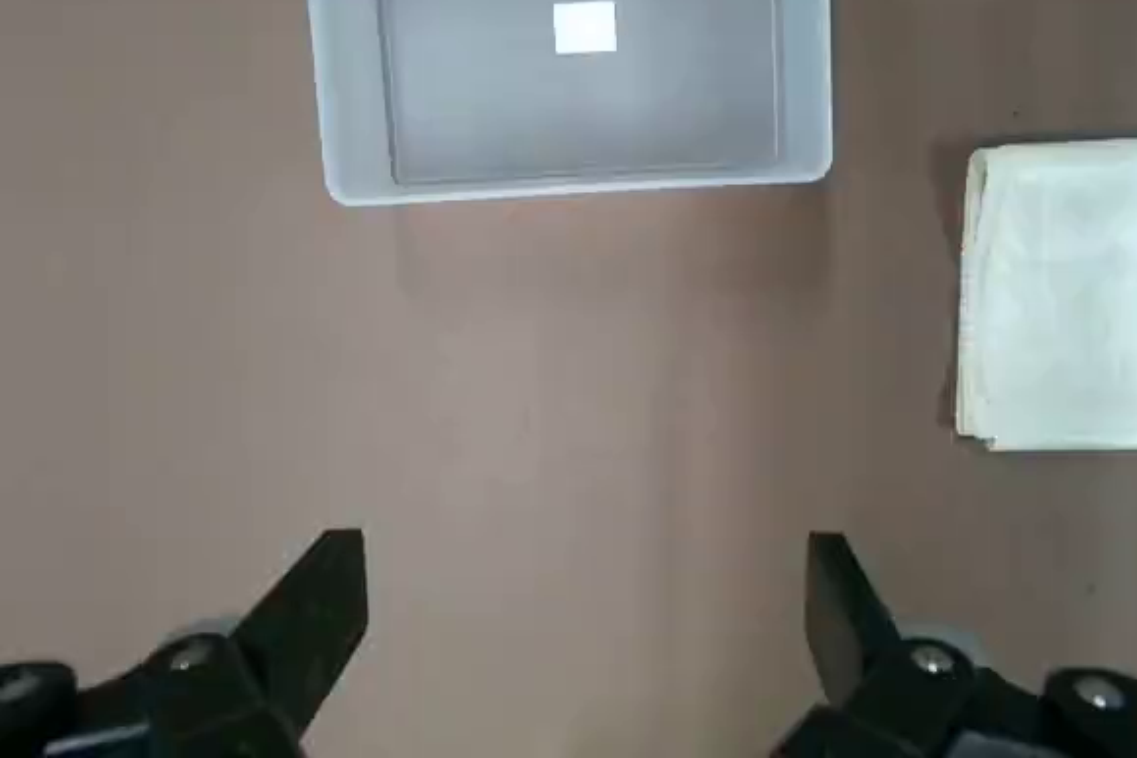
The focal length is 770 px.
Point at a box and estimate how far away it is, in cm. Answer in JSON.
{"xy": [562, 30], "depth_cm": 57.0}
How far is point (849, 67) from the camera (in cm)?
57.0
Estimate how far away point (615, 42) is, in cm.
57.1
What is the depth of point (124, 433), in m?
0.610
